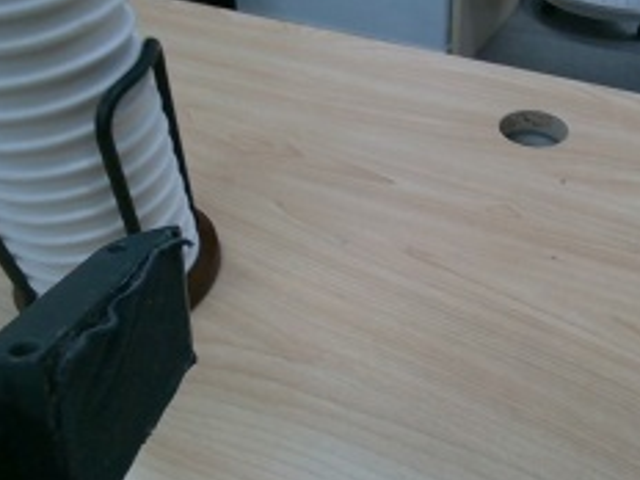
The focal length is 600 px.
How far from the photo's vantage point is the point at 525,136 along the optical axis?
41.4cm

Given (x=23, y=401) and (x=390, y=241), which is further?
(x=390, y=241)

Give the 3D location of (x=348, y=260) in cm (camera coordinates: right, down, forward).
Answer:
(1.7, 1.1, 33.8)

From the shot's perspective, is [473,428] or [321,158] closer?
[473,428]

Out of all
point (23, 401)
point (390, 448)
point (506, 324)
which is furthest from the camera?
point (506, 324)

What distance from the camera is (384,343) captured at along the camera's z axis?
0.294 metres

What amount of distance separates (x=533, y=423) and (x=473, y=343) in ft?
0.158

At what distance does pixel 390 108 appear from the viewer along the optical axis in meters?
0.455

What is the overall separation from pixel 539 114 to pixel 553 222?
0.122 m

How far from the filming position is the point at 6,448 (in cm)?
6.8

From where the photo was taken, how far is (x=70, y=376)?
0.068 meters

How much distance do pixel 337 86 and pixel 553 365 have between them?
29.8cm

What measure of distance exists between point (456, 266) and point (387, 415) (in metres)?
0.098

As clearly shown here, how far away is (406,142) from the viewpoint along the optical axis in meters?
0.419

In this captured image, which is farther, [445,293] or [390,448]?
[445,293]

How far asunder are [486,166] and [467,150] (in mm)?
23

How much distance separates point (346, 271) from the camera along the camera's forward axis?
332 millimetres

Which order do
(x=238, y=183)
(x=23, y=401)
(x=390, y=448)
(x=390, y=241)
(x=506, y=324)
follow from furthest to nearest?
1. (x=238, y=183)
2. (x=390, y=241)
3. (x=506, y=324)
4. (x=390, y=448)
5. (x=23, y=401)

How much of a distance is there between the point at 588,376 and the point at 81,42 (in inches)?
9.94

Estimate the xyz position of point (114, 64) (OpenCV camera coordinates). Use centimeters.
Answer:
(-7.8, -6.8, 23.7)

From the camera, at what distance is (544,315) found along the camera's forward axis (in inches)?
11.59

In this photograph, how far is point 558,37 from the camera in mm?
1740

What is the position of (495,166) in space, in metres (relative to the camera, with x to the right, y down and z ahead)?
(0.117, -0.049, 0.388)
